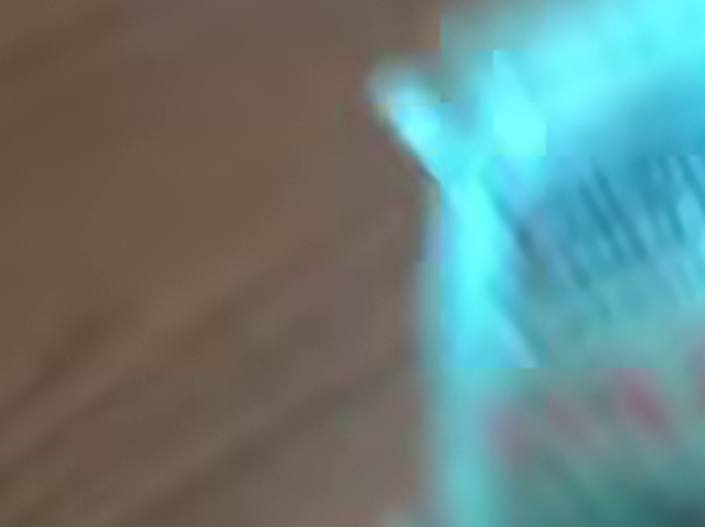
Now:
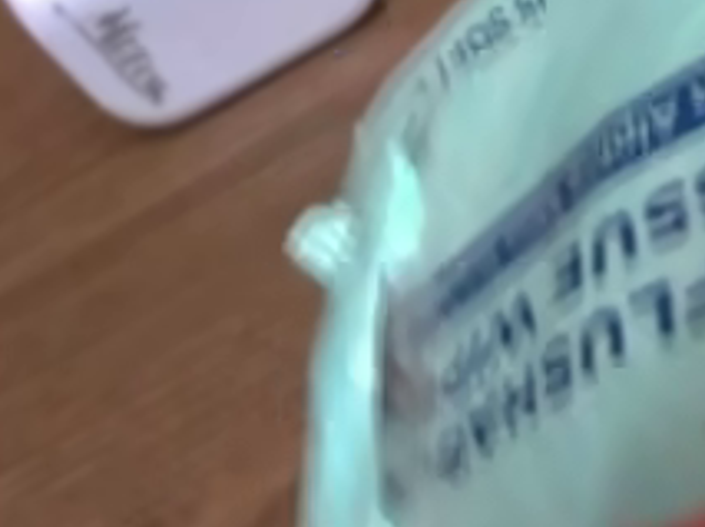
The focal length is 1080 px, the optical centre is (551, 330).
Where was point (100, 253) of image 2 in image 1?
[38, 54]
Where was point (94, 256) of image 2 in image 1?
[31, 57]
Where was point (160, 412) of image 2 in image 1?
[109, 216]
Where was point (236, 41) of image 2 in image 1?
out of view
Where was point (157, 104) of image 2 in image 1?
out of view
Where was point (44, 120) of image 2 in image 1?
out of view
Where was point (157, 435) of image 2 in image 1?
[107, 237]
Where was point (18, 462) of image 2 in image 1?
out of view
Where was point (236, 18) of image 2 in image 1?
out of view
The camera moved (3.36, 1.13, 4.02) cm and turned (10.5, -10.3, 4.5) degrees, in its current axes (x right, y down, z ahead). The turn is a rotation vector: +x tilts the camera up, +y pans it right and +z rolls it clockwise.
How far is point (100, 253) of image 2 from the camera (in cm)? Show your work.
Same point in image 1: (38, 54)
Lens distortion: small
Corrected for the turn = (38, 54) rotated by (-10.5, 10.3, -4.5) degrees = (259, 299)
Parallax in x = 259 - 100 = 159 px
Pixels from centre = 259 - 551 = -292 px
Depth = (focal length * move right - pixels from centre * move ahead) / parallax = (1080 * 3.36 - (-292) * 4.02) / 159 = (3628.8 - (-1173.84)) / 159 = 4802.64 / 159 = 30.2 cm
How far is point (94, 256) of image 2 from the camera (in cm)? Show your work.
Same point in image 1: (31, 57)
Lens distortion: small
Corrected for the turn = (31, 57) rotated by (-10.5, 10.3, -4.5) degrees = (253, 302)
Parallax in x = 253 - 94 = 159 px
Pixels from centre = 253 - 551 = -298 px
Depth = (focal length * move right - pixels from centre * move ahead) / parallax = (1080 * 3.36 - (-298) * 4.02) / 159 = (3628.8 - (-1197.96)) / 159 = 4826.76 / 159 = 30.4 cm
